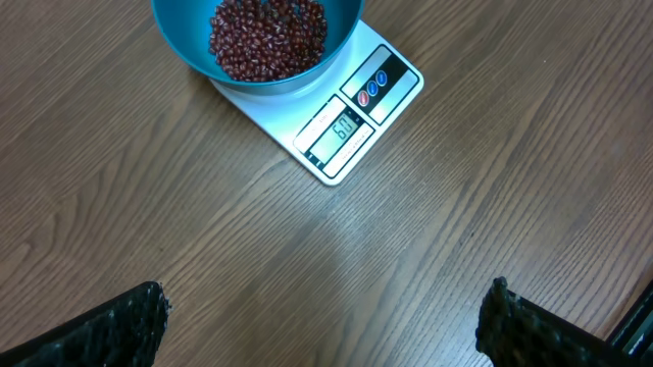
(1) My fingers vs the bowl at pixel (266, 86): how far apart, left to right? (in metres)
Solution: 0.046 left
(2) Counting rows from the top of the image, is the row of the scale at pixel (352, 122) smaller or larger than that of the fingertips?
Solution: smaller
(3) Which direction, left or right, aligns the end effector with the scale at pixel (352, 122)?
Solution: right
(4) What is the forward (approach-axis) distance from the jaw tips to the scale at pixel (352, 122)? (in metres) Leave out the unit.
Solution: 0.254
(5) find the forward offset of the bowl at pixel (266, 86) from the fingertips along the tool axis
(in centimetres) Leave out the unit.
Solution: 18.8
